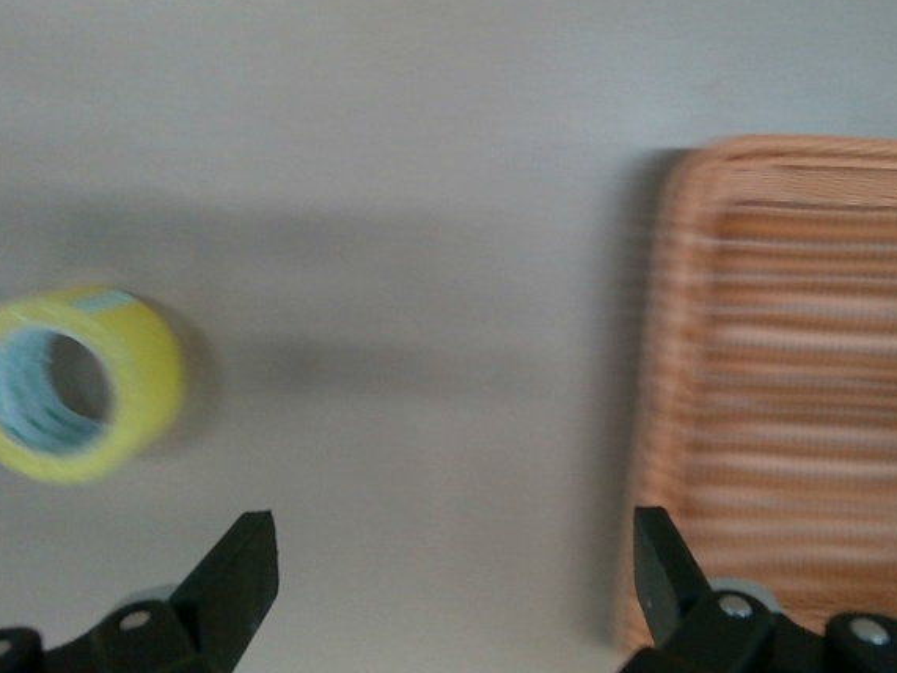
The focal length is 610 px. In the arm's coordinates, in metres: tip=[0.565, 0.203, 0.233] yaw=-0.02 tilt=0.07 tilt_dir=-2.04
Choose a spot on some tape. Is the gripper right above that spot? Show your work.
Tape: at (43, 437)
Going straight down, the gripper lands at: (485, 330)
Gap right in the image: about -0.269 m
Gap up in the image: about -0.056 m
Image right, in the arm's axes = (cos(yaw), sin(yaw)) = (cos(-0.02), sin(-0.02)) = (1.000, -0.020)
Image up, in the arm's axes = (-sin(yaw), cos(yaw)) = (0.020, 1.000)
Move = gap right * image right + gap up * image up = -0.269 * (1.000, -0.020) + (-0.056) * (0.020, 1.000) = (-0.270, -0.051) m
Target = tip + move = (0.565, 0.203) + (-0.270, -0.051) = (0.295, 0.152) m
Distance to move = sqrt((-0.270)^2 + (-0.051)^2) = 0.275 m
Lined up (within 0.02 m)? 0.275 >= 0.02, so no
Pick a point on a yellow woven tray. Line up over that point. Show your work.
Yellow woven tray: at (814, 441)
Going straight down, the gripper lands at: (485, 330)
Gap right in the image: about 0.212 m
Gap up in the image: about -0.076 m
Image right, in the arm's axes = (cos(yaw), sin(yaw)) = (cos(-0.02), sin(-0.02)) = (1.000, -0.020)
Image up, in the arm's axes = (-sin(yaw), cos(yaw)) = (0.020, 1.000)
Move = gap right * image right + gap up * image up = 0.212 * (1.000, -0.020) + (-0.076) * (0.020, 1.000) = (0.210, -0.080) m
Target = tip + move = (0.565, 0.203) + (0.210, -0.080) = (0.775, 0.123) m
Distance to move = sqrt(0.210^2 + (-0.080)^2) = 0.225 m
Lined up to begin with (within 0.02 m)? 0.225 >= 0.02, so no
